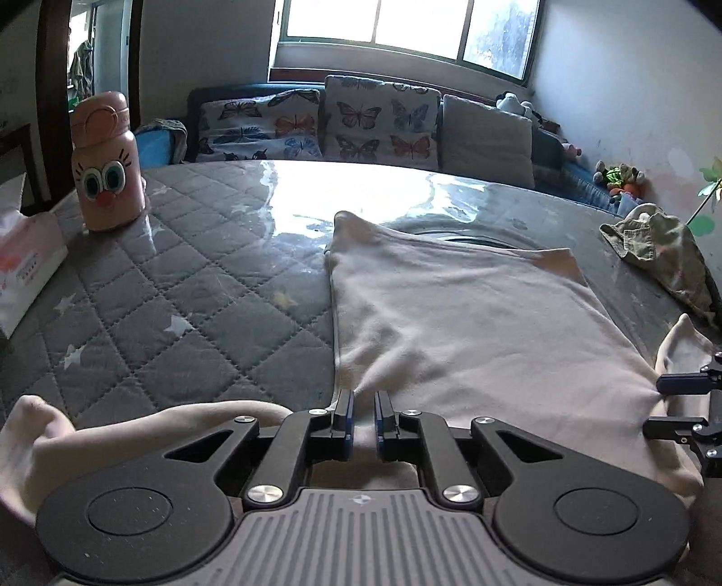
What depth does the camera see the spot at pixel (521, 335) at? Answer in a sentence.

That's 25cm.

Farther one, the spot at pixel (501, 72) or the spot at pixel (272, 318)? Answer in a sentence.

The spot at pixel (501, 72) is the more distant one.

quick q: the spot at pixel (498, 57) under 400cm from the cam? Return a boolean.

True

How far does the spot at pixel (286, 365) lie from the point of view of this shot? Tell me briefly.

Somewhere near 20cm.

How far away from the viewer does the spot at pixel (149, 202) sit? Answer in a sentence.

I'd say 34cm.

